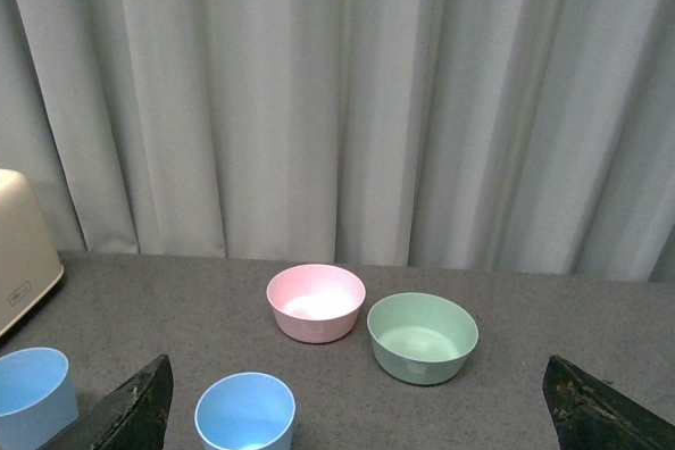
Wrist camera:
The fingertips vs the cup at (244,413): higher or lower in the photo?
In the photo, the fingertips appear higher than the cup at (244,413).
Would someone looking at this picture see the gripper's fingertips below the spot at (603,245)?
Yes.
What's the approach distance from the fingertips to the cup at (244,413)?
The approach depth from the fingertips to the cup at (244,413) is about 7.8in.
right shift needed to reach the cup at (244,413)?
No
